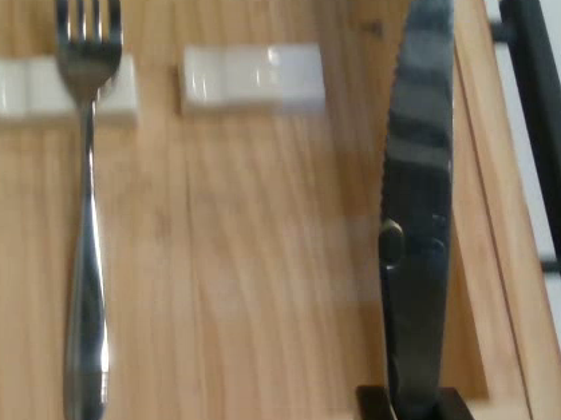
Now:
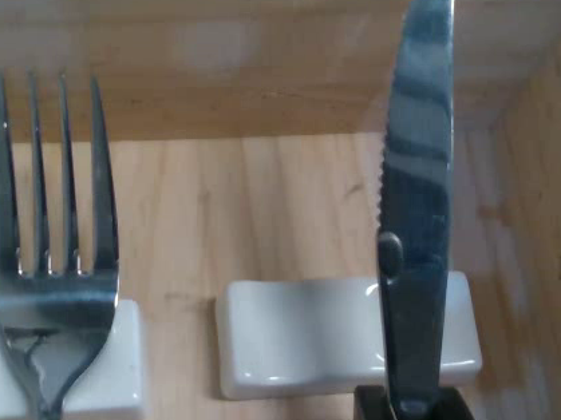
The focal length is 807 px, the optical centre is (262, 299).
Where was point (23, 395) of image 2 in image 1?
[73, 103]
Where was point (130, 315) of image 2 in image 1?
[128, 61]
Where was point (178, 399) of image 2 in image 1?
[158, 118]
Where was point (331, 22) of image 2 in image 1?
out of view
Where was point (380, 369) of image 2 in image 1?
[270, 97]
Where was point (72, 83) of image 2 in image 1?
out of view
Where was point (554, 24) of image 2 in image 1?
out of view
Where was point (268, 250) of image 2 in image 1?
[211, 39]
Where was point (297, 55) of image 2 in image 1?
out of view
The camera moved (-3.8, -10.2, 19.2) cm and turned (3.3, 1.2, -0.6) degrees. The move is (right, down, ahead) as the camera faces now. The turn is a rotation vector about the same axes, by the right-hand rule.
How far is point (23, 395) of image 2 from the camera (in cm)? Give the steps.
Same point in image 1: (73, 103)
Lens distortion: small
Without the rotation = (73, 103) rotated by (-3.3, -1.2, 0.6) degrees = (59, 149)
Disparity in y = 149 - 395 = -246 px
Pixels from centre = 149 - 299 = -150 px
Depth = (focal length × move down - pixels from centre × move ahead) / disparity = (807 × (-10.2) - (-150) × 19.2) / (-246) = (-8231.4 - (-2880)) / (-246) = -5351.4 / (-246) = 21.8 cm
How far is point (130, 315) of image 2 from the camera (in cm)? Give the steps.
Same point in image 1: (128, 61)
Lens distortion: small
Without the rotation = (128, 61) rotated by (-3.3, -1.2, 0.6) degrees = (115, 109)
Disparity in y = 109 - 315 = -206 px
Pixels from centre = 109 - 299 = -190 px
Depth = (focal length × move down - pixels from centre × move ahead) / disparity = (807 × (-10.2) - (-190) × 19.2) / (-206) = (-8231.4 - (-3648)) / (-206) = -4583.4 / (-206) = 22.2 cm
